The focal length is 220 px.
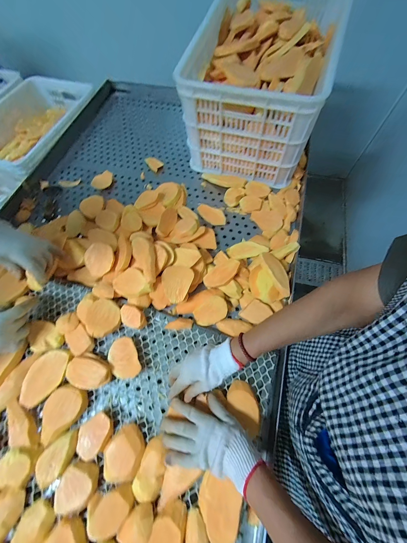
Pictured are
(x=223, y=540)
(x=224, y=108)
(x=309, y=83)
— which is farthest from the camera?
(x=309, y=83)

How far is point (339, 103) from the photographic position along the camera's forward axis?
978mm

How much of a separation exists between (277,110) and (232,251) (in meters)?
0.341

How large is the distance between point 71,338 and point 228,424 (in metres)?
0.386

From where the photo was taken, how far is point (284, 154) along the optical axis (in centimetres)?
58.6

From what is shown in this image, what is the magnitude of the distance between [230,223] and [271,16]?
62.2cm

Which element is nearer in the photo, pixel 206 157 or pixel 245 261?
pixel 245 261

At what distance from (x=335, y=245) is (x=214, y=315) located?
130.4 centimetres

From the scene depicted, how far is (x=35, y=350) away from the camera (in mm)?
502

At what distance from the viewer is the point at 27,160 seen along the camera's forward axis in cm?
76.3

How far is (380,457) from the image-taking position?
182mm

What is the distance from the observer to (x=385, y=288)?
0.242 metres

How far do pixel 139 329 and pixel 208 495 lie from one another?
0.328m

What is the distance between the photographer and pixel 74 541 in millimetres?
359

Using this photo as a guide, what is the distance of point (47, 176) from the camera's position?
758 mm

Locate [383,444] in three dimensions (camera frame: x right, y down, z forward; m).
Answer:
(0.151, 0.146, 0.183)

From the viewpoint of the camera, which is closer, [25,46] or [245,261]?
[245,261]

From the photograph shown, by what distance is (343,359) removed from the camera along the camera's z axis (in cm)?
24.3

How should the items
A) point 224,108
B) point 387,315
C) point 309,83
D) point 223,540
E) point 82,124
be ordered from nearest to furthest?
point 387,315 < point 223,540 < point 224,108 < point 309,83 < point 82,124

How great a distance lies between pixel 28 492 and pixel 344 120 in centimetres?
169.5

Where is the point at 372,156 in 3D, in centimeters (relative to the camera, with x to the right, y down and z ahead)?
(86.8, -58.9, 111.6)

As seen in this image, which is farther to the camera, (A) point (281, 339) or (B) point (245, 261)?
(B) point (245, 261)

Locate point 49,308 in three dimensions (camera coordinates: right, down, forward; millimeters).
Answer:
(-388, 92, 548)
